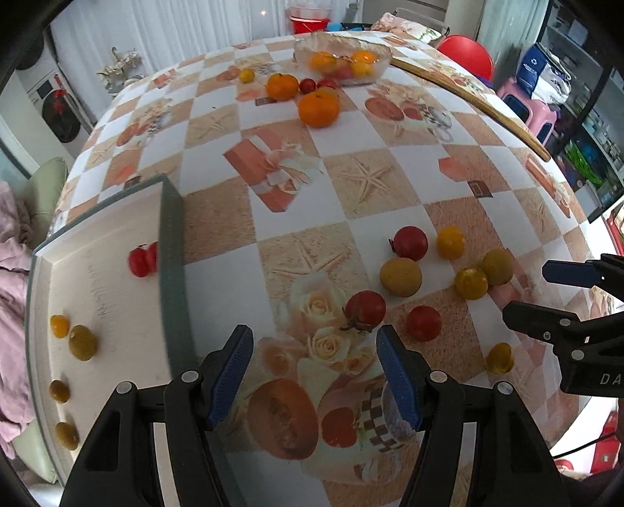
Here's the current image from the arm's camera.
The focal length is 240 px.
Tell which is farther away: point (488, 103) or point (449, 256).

point (488, 103)

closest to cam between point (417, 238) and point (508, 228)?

point (417, 238)

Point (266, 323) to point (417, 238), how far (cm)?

10.8

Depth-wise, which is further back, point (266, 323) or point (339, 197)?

point (339, 197)

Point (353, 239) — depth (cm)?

16.0

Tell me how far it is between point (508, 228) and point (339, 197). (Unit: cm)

15.9

